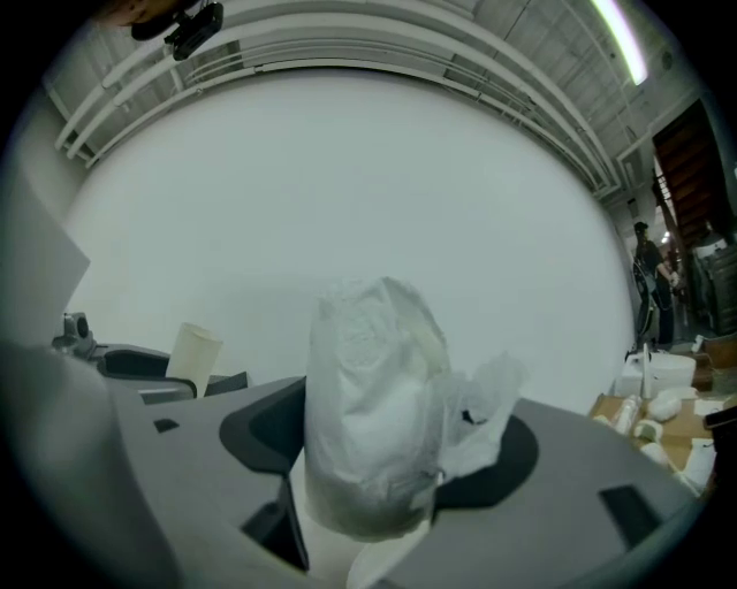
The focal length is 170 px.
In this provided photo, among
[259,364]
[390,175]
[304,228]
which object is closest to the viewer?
[259,364]

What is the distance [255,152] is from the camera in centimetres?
34.2

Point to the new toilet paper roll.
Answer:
(374, 403)

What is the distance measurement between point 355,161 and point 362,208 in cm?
16.2

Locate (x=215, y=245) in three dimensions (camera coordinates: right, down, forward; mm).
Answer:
(-312, -98, 271)

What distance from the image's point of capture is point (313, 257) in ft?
0.984

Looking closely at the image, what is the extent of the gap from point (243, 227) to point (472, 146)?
0.828 m

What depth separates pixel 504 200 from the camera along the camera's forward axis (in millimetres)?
434

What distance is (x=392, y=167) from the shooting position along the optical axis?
39.0 cm

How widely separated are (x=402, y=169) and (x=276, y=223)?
0.339 m

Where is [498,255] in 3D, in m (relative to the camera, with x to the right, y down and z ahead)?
(0.316, -0.097, 0.375)

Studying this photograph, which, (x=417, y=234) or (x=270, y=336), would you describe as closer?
(x=270, y=336)

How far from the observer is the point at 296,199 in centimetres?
32.3

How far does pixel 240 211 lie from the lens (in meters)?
0.297

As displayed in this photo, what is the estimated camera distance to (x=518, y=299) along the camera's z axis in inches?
14.10

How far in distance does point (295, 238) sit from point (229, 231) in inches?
5.80

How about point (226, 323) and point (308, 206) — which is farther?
point (308, 206)

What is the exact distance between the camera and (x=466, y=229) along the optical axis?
0.379 metres
